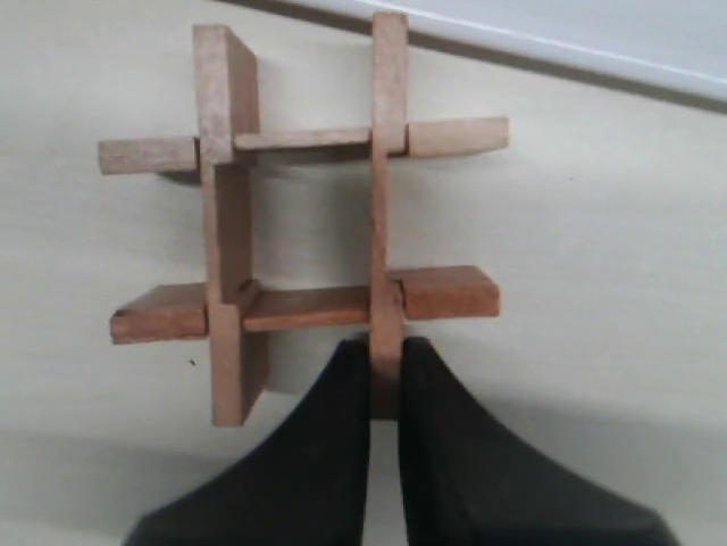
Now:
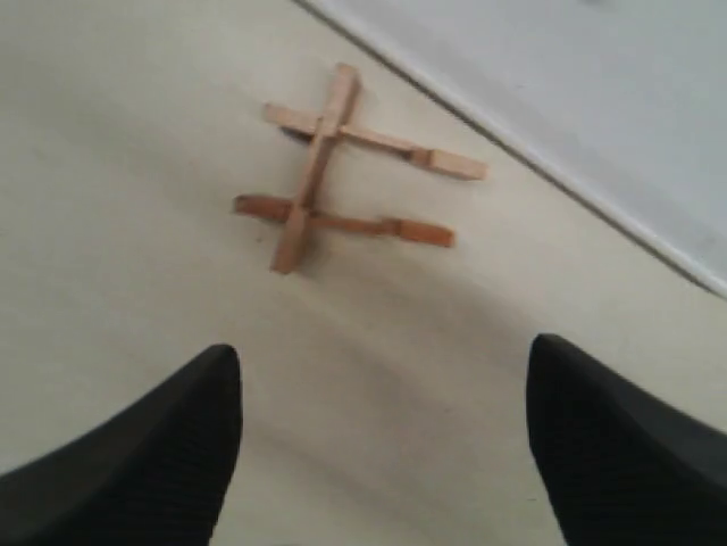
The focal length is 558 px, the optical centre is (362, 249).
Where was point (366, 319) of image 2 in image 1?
hidden
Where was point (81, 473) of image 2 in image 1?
on the gripper
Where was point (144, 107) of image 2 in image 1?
out of view
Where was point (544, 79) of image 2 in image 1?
out of view
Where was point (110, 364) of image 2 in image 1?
out of view
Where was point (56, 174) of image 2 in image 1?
out of view
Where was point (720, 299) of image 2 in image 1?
out of view
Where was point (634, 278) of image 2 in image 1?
out of view
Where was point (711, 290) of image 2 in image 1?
out of view
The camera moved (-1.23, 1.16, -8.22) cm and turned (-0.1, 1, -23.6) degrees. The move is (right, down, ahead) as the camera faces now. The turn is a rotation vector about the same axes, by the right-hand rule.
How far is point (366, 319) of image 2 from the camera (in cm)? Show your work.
In image 1: hidden, so can't triangulate
Estimated depth ~ 21.6 cm
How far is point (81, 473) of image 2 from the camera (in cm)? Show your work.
In image 1: it moves with the camera, so can't triangulate
Estimated depth ~ 6.9 cm
